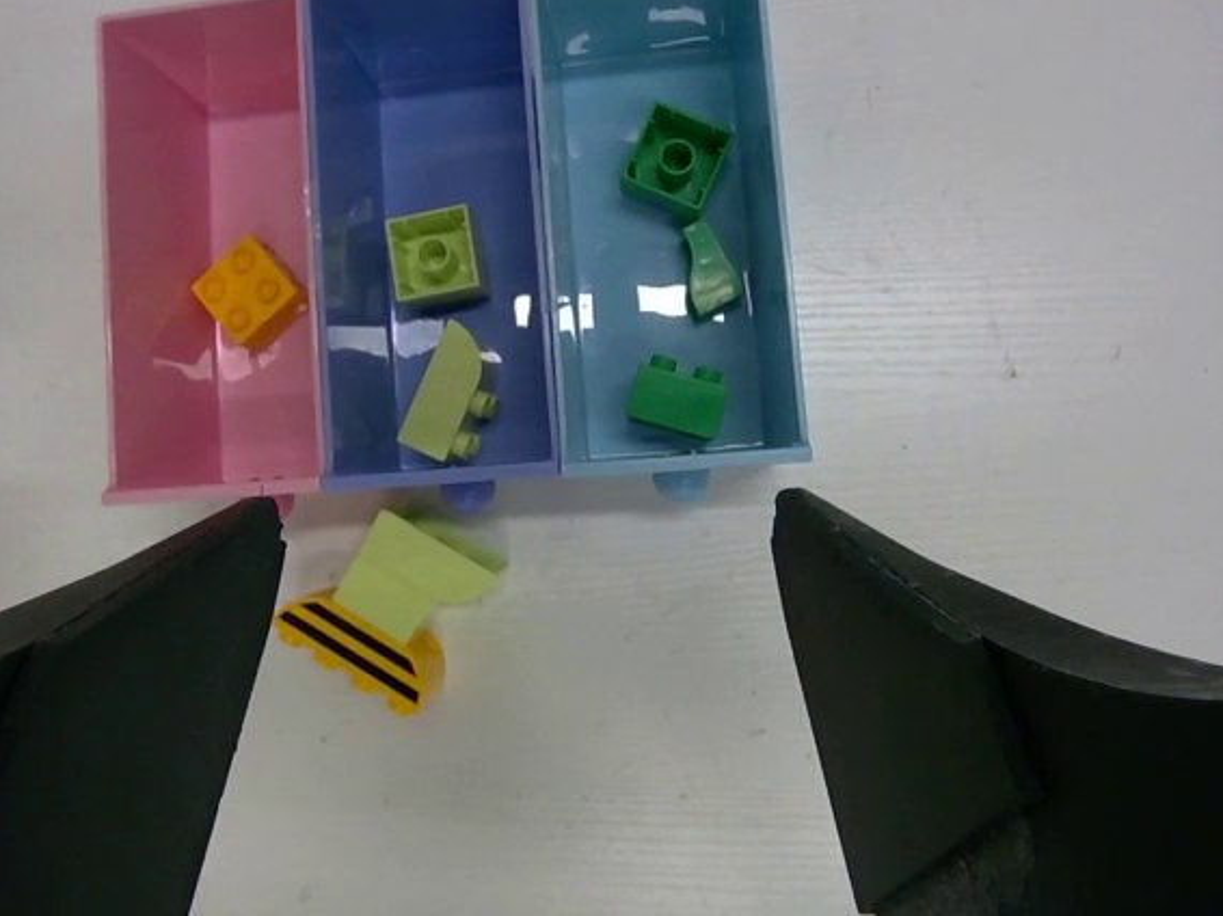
<question>Is the pink bin at [212, 420] more or less of a hazard to an arm working on the left side of the view than to one on the right?</question>
<answer>More.</answer>
<question>Which way should the pink bin at [212, 420] slide to get closer to the centre of the photo, right or left?</question>
<answer>Right.</answer>
